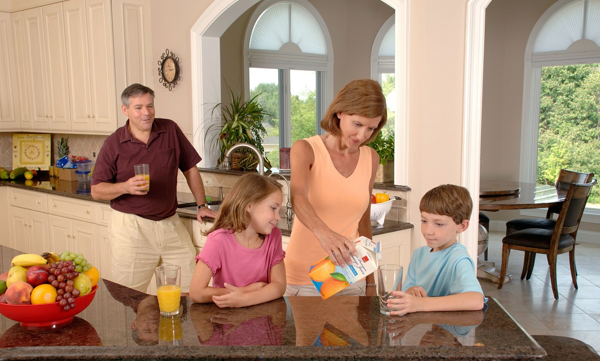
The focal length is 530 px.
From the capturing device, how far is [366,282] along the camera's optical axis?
1.99 metres

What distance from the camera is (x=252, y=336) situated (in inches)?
51.9

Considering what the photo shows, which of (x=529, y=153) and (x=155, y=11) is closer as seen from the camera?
(x=155, y=11)

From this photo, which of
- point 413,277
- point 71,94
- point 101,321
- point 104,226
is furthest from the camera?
point 71,94

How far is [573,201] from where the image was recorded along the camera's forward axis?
4.15 m

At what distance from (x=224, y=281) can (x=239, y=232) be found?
0.17 metres

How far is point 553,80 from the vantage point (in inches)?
254

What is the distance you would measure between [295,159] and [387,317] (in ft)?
2.16

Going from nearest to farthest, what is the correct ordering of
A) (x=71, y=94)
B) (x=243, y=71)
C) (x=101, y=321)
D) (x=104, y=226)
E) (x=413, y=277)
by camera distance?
(x=101, y=321) < (x=413, y=277) < (x=104, y=226) < (x=71, y=94) < (x=243, y=71)

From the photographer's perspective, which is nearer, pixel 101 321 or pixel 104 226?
pixel 101 321

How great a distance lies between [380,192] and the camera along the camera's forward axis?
10.2ft

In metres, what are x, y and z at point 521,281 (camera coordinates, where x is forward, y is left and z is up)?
(4.71, -1.98, -0.90)

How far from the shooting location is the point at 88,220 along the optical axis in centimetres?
418

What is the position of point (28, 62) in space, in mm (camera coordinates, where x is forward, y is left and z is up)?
(5251, 2695, 1167)

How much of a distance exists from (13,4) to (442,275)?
5.32 metres

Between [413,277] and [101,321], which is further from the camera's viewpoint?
[413,277]

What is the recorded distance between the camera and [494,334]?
4.31 feet

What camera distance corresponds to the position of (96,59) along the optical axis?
4661 mm

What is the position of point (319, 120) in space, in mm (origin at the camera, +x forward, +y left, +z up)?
(7324, -265, 834)

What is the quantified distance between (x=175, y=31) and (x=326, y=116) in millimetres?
2888

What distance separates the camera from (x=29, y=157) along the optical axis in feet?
18.5

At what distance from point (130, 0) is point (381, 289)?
405cm

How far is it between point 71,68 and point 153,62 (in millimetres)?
885
